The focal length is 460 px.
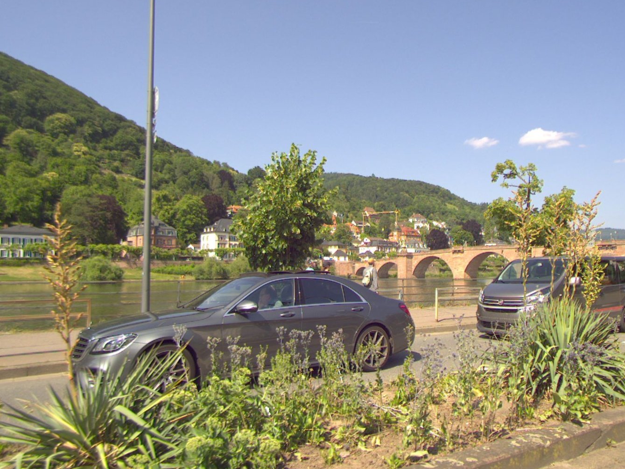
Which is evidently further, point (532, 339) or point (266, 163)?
point (266, 163)

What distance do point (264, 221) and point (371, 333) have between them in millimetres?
6686

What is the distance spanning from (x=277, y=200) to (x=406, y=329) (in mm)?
8220

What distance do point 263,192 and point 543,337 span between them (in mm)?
10216

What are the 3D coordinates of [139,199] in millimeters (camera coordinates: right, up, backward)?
(-3307, 635, -8972)

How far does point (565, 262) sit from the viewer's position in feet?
15.2

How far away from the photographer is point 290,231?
12228mm

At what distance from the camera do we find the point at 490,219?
20.8 m

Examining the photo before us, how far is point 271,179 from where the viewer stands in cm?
1321

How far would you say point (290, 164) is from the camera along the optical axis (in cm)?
1269

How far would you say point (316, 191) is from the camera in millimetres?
13305

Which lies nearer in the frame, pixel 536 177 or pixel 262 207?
pixel 262 207

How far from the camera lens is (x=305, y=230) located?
41.3 ft

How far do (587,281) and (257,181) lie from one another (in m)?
10.3

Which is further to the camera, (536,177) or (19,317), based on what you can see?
(536,177)

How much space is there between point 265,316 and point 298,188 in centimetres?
721

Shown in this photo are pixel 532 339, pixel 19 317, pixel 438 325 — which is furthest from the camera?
pixel 438 325

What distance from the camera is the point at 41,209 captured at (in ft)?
8.93

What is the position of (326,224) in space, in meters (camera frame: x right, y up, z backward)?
(0.36, 0.26, -12.30)

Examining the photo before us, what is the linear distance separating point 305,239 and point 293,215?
134cm

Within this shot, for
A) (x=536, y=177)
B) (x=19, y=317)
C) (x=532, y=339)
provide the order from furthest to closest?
(x=536, y=177) → (x=19, y=317) → (x=532, y=339)

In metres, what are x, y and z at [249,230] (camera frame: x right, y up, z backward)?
(-1.75, 0.09, -12.94)

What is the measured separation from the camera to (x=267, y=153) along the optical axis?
1289 cm
